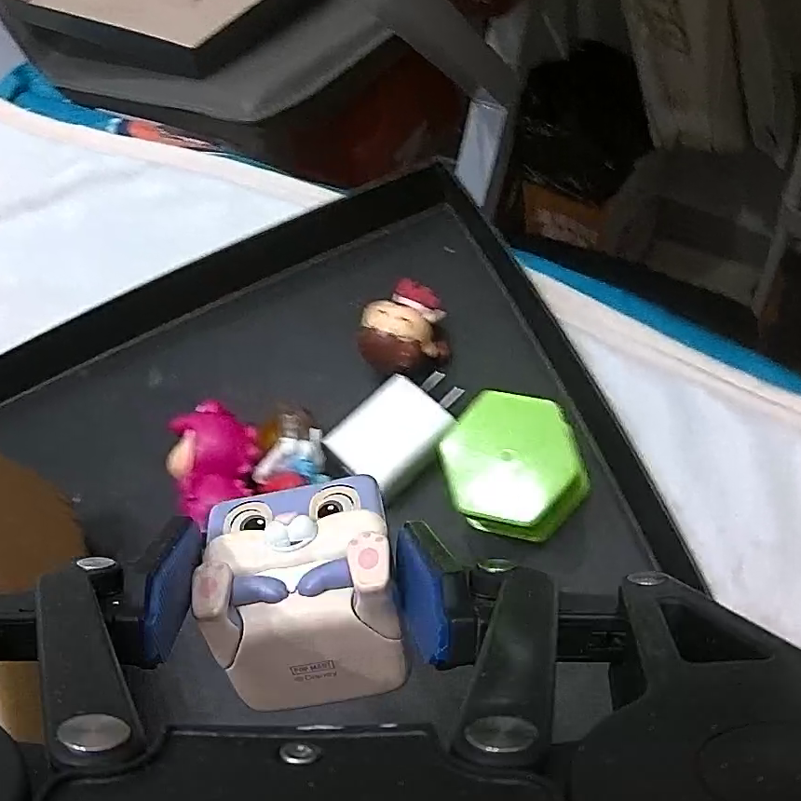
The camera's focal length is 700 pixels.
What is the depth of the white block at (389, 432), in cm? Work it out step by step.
True span ≈ 4.0 cm
Edge pixels: (360, 404), (423, 465)
Span in the image = √((423 - 360)² + (465 - 404)²) = 88 px
Depth = focal length × true span / span in the image = 700 × 4.0 / 88 = 31.8 cm
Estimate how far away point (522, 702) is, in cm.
6.0
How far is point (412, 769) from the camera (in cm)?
5.2
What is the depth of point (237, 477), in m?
0.313
